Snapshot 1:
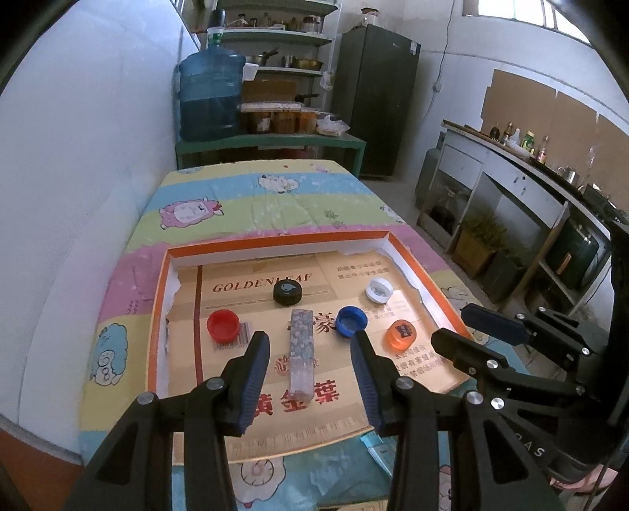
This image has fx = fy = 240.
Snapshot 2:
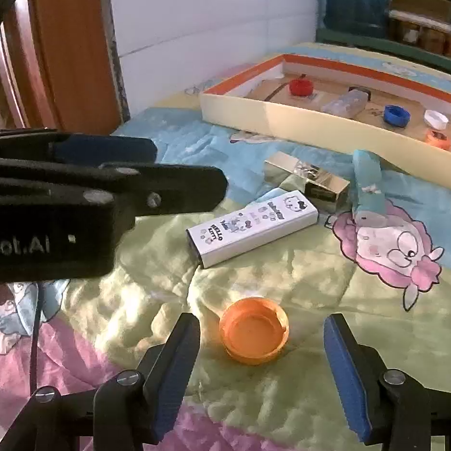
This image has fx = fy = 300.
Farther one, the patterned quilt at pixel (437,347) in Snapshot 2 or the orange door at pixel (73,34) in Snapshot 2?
The orange door.

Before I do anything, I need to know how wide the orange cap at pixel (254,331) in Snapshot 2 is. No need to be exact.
3 centimetres.

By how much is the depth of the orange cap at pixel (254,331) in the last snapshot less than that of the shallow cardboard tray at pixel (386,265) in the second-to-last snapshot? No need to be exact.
18 centimetres.

